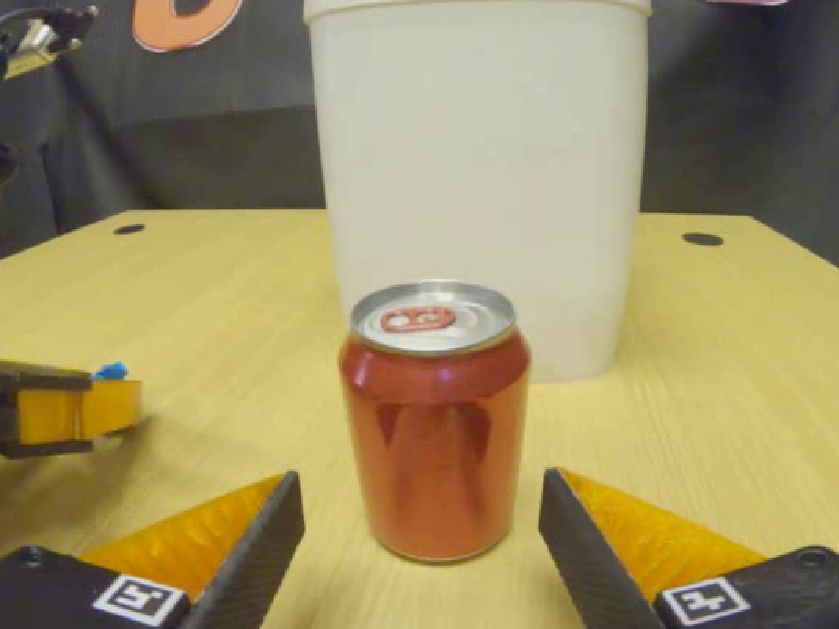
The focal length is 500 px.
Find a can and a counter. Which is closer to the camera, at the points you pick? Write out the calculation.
Can: pixel (436, 418), depth ≈ 14.8 cm
Counter: pixel (799, 386), depth ≈ 26.4 cm
Depths: 14.8 < 26.4
Closer: can
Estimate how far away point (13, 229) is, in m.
0.813
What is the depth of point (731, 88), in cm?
60.4
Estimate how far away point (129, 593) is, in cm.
6.2
